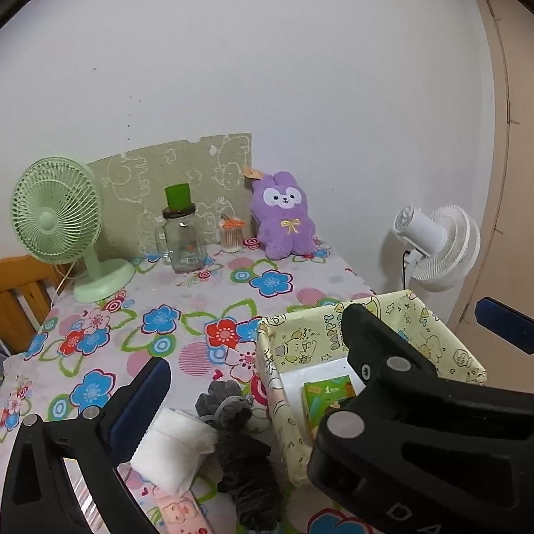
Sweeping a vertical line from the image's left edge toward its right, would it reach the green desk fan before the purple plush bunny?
Yes
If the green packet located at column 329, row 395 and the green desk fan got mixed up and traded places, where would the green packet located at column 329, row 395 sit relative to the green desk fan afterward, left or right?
Left
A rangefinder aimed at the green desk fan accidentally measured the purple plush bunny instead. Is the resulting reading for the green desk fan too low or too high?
Too high
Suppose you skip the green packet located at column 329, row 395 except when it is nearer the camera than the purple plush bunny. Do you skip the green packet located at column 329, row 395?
No
